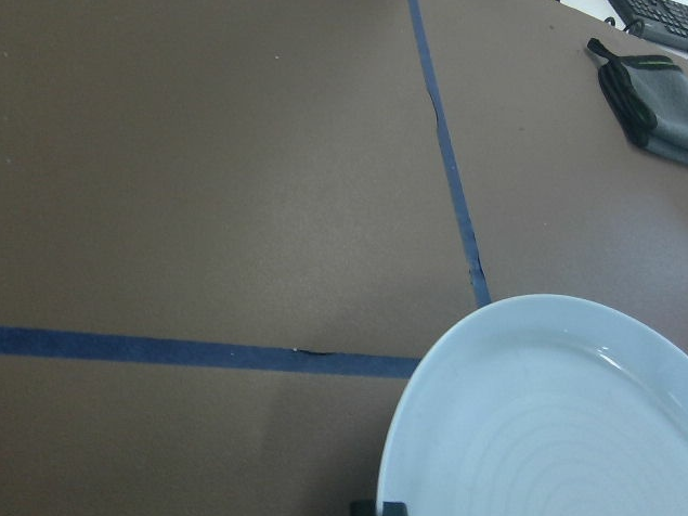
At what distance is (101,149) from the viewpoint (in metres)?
0.221

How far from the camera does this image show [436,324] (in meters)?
0.247

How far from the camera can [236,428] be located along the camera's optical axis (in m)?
0.185

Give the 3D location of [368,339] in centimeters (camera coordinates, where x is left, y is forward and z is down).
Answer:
(-1.1, 22.7, 3.7)

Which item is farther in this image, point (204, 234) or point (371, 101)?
point (371, 101)

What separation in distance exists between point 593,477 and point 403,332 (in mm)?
99

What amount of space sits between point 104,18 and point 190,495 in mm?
233

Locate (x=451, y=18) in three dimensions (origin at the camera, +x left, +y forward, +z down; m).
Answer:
(-0.086, 0.406, -0.192)

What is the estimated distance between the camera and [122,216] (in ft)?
0.686

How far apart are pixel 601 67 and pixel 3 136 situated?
18.57 inches

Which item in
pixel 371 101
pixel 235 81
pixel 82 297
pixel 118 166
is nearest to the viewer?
pixel 82 297

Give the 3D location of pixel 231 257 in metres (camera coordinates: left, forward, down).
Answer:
(0.049, 0.220, 0.000)

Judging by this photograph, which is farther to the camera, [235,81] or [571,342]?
[235,81]

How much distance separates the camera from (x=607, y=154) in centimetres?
39.8

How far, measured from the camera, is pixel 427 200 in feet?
0.948

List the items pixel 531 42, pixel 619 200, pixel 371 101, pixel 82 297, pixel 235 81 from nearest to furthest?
pixel 82 297 < pixel 235 81 < pixel 371 101 < pixel 619 200 < pixel 531 42

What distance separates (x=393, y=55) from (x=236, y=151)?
15.7 centimetres

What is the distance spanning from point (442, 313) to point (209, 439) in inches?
4.99

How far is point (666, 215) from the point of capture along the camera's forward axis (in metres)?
0.387

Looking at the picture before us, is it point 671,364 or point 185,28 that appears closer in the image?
point 671,364

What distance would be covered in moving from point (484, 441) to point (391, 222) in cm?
11.9

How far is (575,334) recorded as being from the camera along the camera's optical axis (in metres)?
0.226

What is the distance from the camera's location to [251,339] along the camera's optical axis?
0.671ft
